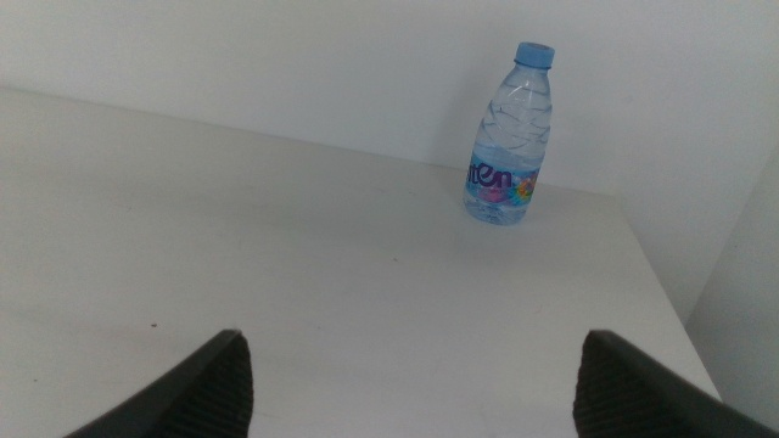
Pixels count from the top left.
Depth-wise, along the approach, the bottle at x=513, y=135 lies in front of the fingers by 39.4 cm.
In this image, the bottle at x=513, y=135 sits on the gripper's right.
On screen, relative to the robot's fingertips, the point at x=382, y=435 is lower.
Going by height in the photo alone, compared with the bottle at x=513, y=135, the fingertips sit lower.
